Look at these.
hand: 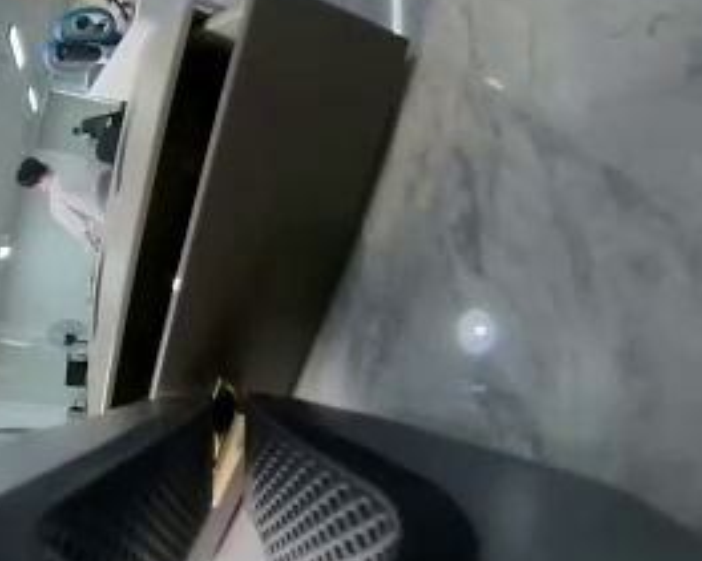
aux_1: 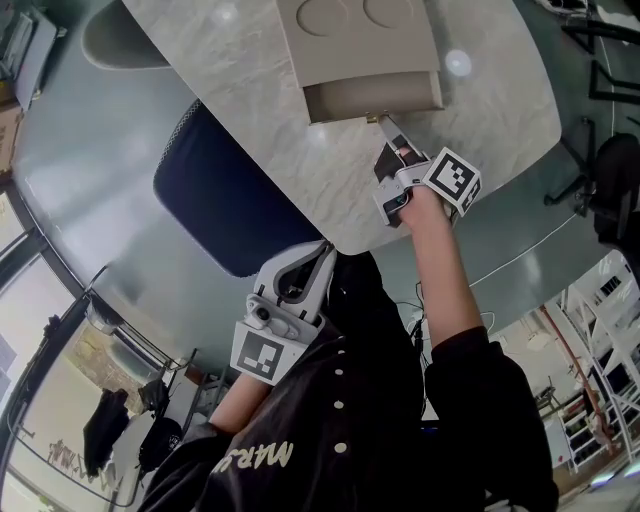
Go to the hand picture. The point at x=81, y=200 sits 2.01 metres from the camera.
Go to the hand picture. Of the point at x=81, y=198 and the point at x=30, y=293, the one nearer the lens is the point at x=81, y=198.
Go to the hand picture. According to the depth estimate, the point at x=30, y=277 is 5.64 metres from the camera.
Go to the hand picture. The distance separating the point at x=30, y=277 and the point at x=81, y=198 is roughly 5.41 metres.
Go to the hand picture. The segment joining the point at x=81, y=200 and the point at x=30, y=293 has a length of 5.48 metres.
